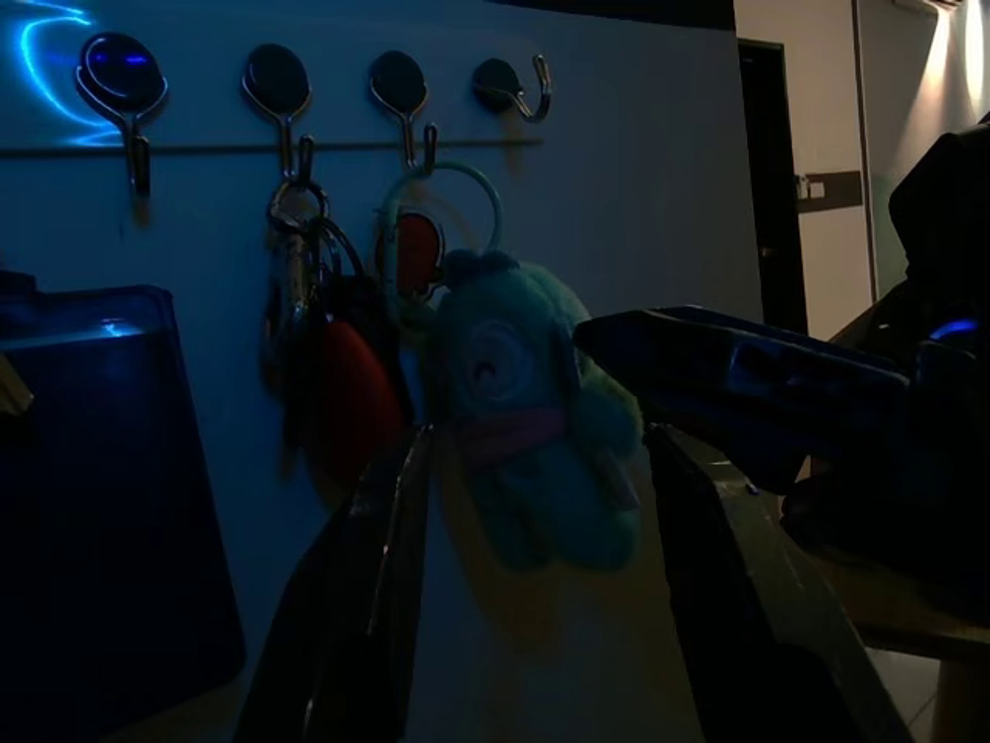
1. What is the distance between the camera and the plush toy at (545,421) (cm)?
17.2 cm, roughly.
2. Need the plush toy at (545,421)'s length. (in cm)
That's around 9.6 cm.
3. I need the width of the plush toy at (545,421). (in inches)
roughly 1.8 in
